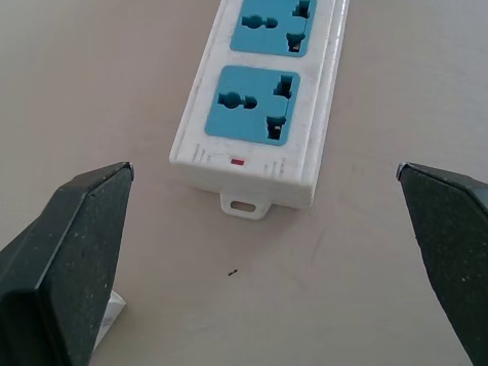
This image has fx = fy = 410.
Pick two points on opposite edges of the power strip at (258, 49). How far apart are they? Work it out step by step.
Physical span ≈ 5.7 cm
Opposite edges: (209, 40), (337, 65)
Span in the image = √((337 − 209)² + (65 − 40)²) = 130 px
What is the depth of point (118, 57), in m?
0.235
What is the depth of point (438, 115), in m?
0.188
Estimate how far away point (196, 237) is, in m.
0.182
